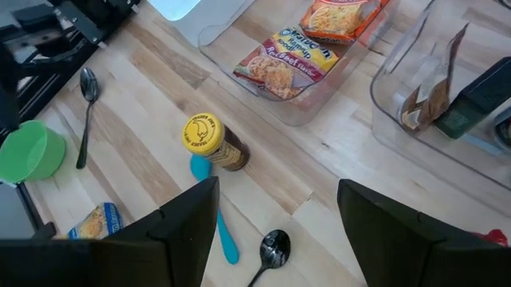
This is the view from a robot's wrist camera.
**To get to the black spoon near 89,86, which way along the depth axis does the seasoning jar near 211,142 move, closer to the camera or farther from it?**
Farther.

**In this photo, would you say the blue spoon near 203,167 is down or up from the black spoon near 89,86?**
Down.

**Using the blue spoon near 203,167 as the anchor, say whether the black spoon near 89,86 is right or left of it in the image.**
Left.

**Is the seasoning jar too big across to fit between gripper fingers set to 2 centimeters?**
Yes.

**To get to the seasoning jar in this view, which way must the black spoon near 89,86 slide, left or right?**
Right.

**To get the seasoning jar onto the black spoon near 89,86, is the required image direction down or up?**
Up.

